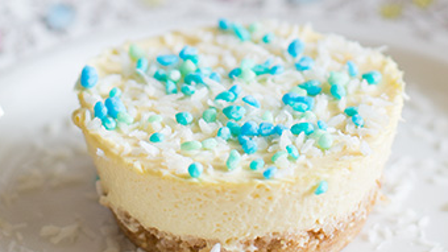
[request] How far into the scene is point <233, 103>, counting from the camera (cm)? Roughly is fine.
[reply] 53 cm
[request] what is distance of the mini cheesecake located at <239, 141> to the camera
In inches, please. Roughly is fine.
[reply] 20 in
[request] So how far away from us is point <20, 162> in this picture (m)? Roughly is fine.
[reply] 0.55 m
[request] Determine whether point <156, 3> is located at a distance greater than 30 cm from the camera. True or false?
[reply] True
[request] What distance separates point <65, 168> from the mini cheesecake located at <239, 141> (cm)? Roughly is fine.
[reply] 5 cm
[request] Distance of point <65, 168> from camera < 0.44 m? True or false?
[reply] False
